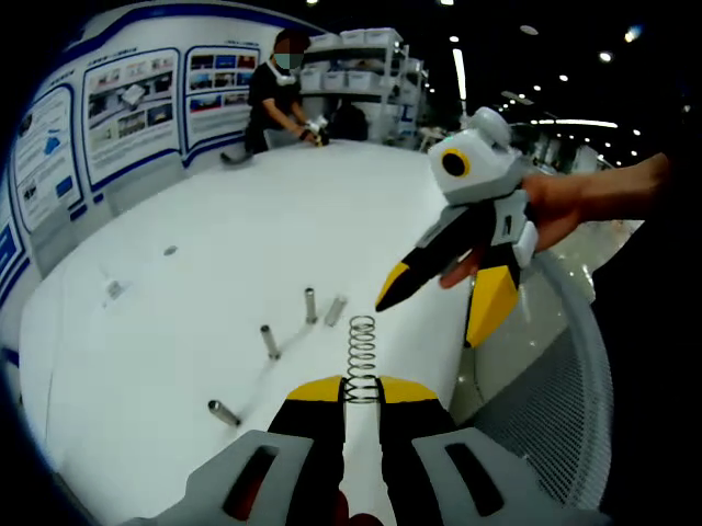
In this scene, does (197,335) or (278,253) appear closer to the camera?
(197,335)

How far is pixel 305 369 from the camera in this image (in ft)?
0.839

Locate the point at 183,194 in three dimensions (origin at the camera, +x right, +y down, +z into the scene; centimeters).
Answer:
(-65.5, -28.4, 68.2)

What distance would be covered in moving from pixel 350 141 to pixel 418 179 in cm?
100.1

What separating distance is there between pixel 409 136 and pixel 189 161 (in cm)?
301.1

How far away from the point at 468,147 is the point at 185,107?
2409mm

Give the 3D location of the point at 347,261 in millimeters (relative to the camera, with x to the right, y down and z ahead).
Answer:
(-14, -13, 427)

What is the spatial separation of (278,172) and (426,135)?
511.7 centimetres

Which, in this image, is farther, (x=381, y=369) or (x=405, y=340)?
(x=405, y=340)

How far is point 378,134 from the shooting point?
2.169m

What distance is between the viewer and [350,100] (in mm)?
2317

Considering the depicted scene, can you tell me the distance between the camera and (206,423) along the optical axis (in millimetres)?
178

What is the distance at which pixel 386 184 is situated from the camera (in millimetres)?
807

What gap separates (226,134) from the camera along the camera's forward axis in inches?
74.53

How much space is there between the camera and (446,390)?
240mm

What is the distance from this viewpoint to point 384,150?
141.9cm

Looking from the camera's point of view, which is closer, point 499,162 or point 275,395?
point 499,162

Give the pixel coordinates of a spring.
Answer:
[361, 344]
